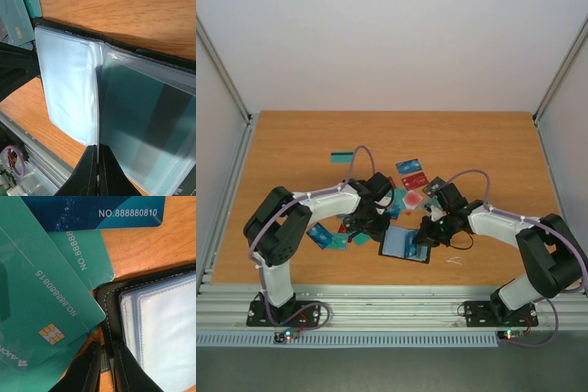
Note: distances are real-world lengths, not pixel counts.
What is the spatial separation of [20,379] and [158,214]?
11.0 centimetres

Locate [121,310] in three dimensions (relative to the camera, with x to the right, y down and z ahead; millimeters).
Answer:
(12, 8, 80)

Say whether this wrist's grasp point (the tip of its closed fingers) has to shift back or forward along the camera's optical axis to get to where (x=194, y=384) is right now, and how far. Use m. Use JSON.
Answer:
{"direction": "forward", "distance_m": 0.027}

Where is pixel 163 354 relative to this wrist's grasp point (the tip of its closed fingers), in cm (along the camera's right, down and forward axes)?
(3.5, 0.4, 0.2)

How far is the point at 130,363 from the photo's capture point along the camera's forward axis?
6.5 cm

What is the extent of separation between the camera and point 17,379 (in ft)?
0.292

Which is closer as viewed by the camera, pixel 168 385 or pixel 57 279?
pixel 57 279

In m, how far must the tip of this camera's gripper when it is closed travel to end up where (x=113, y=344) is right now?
0.007

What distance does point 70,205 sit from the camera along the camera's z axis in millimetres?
61

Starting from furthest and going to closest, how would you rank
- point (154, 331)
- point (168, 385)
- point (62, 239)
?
point (168, 385) > point (154, 331) > point (62, 239)

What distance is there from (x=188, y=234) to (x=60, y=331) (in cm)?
8.3

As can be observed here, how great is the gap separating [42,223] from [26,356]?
0.063 metres

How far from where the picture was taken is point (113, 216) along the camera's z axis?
6.6 cm

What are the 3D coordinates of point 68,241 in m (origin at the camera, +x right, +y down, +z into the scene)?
(-0.012, -0.022, 0.067)

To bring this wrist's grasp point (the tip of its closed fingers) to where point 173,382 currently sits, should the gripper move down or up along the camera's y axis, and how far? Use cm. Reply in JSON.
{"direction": "down", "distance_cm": 3.1}

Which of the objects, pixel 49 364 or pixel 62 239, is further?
pixel 49 364

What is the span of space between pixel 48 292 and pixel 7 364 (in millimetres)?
43

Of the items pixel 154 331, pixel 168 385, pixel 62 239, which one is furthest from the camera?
pixel 168 385

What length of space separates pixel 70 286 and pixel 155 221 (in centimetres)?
4.9

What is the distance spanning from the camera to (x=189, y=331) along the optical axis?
0.096m

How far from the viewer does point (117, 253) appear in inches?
3.00

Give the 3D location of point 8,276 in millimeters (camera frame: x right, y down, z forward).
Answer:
(-35, -7, 65)

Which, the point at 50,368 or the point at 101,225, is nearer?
the point at 101,225

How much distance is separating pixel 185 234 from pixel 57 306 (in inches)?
2.94

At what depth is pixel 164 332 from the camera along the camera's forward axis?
90mm

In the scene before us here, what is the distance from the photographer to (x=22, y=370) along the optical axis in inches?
3.34

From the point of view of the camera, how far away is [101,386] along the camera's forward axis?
0.114m
